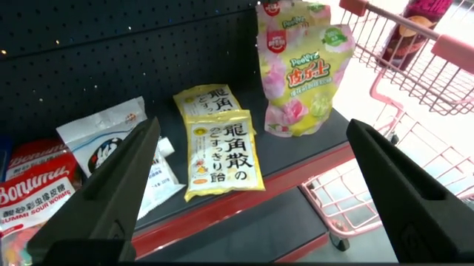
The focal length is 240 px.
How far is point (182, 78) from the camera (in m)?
0.563
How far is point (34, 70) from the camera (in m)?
0.427
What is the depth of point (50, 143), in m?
0.481
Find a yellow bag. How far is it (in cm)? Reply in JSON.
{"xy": [223, 159], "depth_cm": 43.0}
